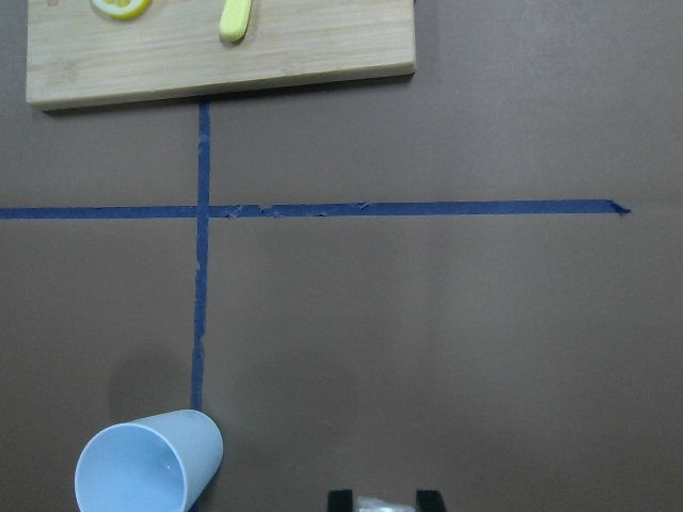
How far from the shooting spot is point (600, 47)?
361mm

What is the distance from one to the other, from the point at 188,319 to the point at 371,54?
0.827ft

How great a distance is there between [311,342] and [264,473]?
106 mm

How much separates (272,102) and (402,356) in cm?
22.6

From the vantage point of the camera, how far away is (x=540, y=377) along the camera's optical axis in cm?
35.2

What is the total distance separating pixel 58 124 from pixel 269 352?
0.903 ft

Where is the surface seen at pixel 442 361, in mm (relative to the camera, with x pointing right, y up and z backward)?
(73, -79, -364)

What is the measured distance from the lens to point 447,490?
14.03 inches

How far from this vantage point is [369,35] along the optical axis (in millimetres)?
374

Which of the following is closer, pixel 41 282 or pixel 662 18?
pixel 662 18

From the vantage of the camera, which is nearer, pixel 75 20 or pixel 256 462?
pixel 256 462

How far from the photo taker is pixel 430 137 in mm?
377

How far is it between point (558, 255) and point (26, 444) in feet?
1.497

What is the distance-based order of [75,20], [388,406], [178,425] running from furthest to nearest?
[75,20], [388,406], [178,425]

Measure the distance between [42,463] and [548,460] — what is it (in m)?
0.403

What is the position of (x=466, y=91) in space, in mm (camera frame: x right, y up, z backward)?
(94, 124, -375)

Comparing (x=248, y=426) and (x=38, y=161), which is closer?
(x=248, y=426)

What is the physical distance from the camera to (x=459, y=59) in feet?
1.239

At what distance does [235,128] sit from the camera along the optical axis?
1.326 ft

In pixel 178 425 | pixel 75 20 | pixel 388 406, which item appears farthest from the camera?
pixel 75 20

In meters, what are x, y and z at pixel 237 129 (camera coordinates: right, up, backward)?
(-0.086, 0.102, -0.404)

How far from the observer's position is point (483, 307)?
0.362m

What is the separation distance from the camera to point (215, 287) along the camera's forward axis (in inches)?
15.64
